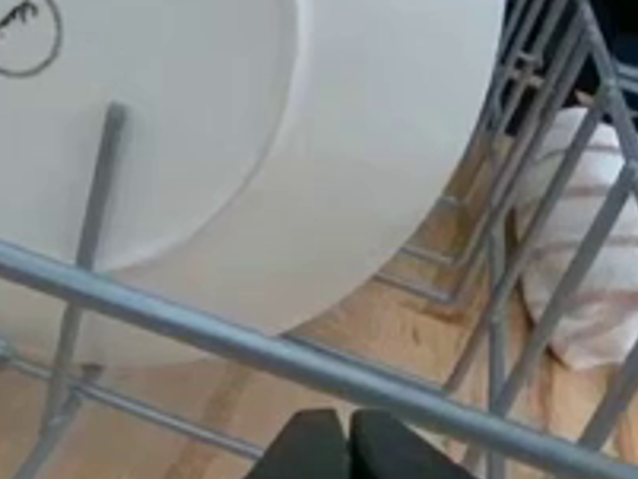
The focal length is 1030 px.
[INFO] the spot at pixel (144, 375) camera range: 14.0 inches
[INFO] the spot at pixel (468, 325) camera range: 18.0 inches
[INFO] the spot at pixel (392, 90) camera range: 9.5 inches
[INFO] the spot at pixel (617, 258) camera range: 18.9 inches
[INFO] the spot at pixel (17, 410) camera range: 12.6 inches
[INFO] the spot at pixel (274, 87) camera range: 9.5 inches
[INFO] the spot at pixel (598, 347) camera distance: 18.6 inches
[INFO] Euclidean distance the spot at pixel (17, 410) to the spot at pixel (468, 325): 8.3 inches
